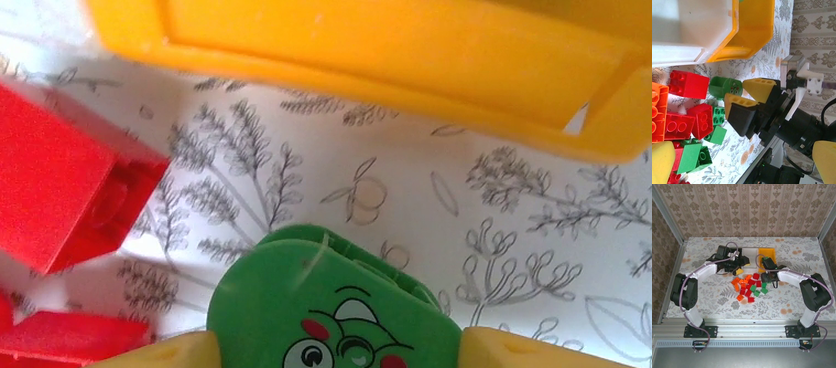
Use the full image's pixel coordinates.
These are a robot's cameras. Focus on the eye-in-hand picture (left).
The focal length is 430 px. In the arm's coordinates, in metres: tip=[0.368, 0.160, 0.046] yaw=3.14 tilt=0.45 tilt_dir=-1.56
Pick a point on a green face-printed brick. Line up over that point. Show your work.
Green face-printed brick: pixel (310, 285)
Spot straight below the gripper: (341, 349)
Offset right in the image: about -0.007 m
Offset up in the image: about 0.014 m
Image right, in the arm's axes = (cos(yaw), sin(yaw)) = (cos(3.14), sin(3.14)) = (-1.000, 0.002)
Image up, in the arm's axes = (-sin(yaw), cos(yaw)) = (-0.002, -1.000)
Move = offset right * image right + offset up * image up = -0.007 * (-1.000, 0.002) + 0.014 * (-0.002, -1.000) = (0.007, -0.014) m
Target = tip + move = (0.368, 0.160) + (0.007, -0.014) = (0.375, 0.146) m
Distance to move = sqrt(0.007^2 + (-0.014)^2) = 0.016 m
Already lined up (within 0.02 m)? 0.016 < 0.02, so yes
